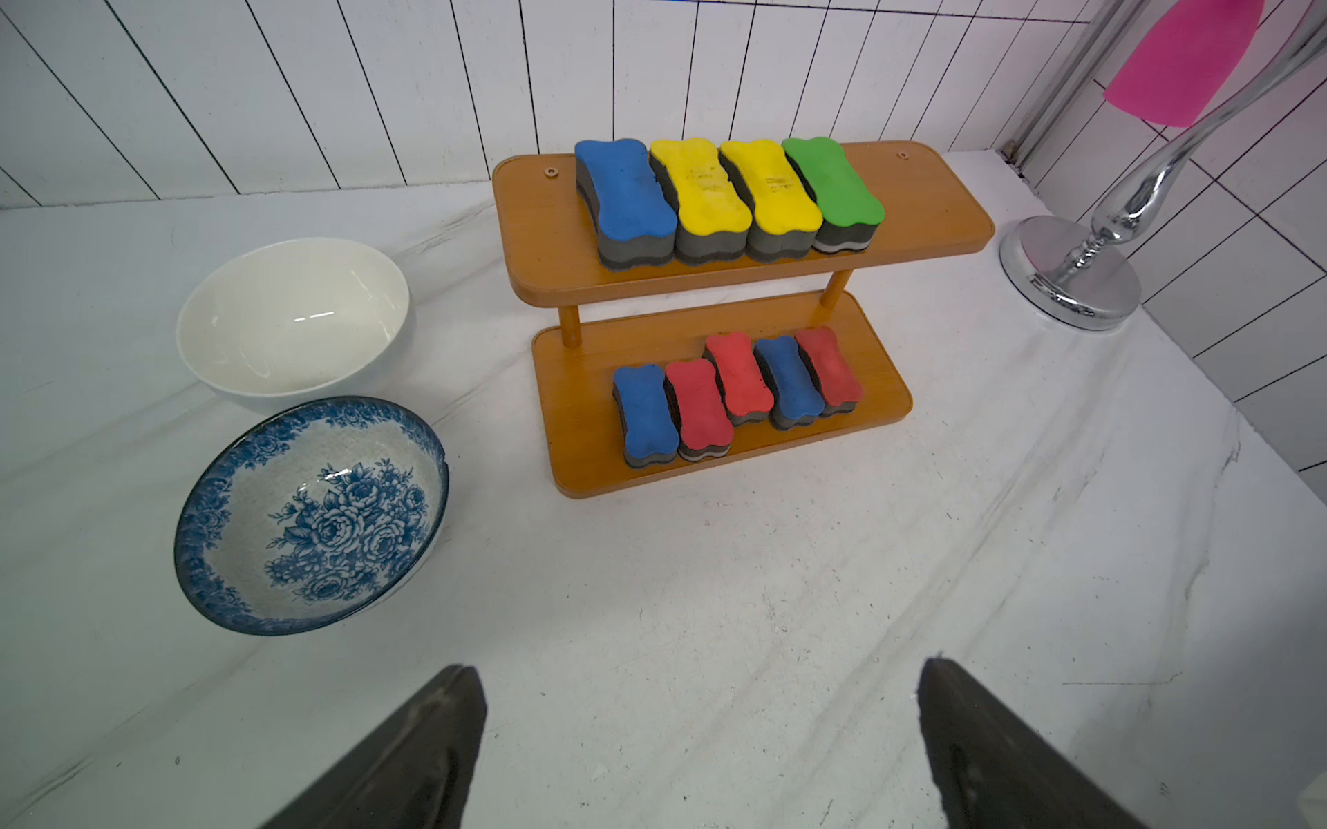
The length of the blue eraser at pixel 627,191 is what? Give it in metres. 0.068 m
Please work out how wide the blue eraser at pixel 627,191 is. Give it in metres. 0.037 m
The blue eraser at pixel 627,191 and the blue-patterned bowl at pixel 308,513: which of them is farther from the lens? The blue-patterned bowl
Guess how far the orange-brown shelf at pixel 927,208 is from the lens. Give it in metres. 0.290 m
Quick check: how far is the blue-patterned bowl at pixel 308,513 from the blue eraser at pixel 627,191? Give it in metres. 0.251 m
